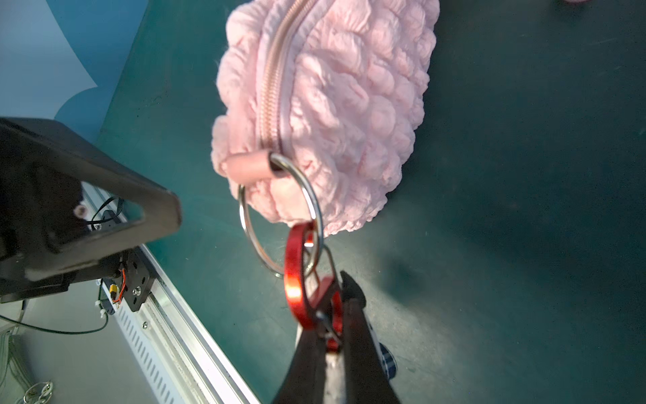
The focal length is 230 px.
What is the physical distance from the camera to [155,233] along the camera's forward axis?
0.319 feet

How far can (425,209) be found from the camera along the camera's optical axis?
0.675 ft

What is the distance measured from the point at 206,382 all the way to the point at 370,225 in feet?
0.942

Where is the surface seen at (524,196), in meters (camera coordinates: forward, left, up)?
(0.176, -0.157, -0.005)

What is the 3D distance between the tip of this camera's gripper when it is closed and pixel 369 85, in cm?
10.9

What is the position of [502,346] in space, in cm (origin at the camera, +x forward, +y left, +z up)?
(17.1, -13.5, -11.0)

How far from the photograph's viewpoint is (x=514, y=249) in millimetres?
175

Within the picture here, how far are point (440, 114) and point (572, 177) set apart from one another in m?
0.104

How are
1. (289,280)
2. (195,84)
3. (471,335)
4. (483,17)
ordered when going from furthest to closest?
(195,84), (483,17), (471,335), (289,280)

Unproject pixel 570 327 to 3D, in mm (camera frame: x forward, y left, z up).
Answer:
(157, -171, -89)

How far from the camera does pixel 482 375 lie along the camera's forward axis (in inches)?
6.83

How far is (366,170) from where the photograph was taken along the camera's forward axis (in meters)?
0.125

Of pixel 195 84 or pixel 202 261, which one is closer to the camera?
pixel 202 261

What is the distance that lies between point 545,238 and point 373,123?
16.1 cm

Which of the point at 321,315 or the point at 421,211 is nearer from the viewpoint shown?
the point at 321,315

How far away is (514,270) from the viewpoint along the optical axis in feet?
0.569

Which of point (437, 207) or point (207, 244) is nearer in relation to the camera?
point (437, 207)

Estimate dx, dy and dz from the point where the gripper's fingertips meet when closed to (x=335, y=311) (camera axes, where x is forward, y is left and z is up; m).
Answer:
(-0.010, -0.004, 0.008)

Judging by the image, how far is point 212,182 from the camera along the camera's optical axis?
0.335 metres

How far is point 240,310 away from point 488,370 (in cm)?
25.5

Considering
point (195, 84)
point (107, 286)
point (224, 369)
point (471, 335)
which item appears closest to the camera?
point (471, 335)

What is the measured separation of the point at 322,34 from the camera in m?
0.106

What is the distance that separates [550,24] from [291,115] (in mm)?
236

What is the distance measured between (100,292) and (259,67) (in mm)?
574

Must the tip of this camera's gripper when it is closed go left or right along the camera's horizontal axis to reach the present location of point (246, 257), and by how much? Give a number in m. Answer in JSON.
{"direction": "left", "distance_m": 0.099}

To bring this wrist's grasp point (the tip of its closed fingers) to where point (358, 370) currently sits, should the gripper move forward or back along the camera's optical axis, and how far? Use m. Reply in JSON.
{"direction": "back", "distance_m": 0.037}

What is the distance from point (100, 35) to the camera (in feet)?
1.595
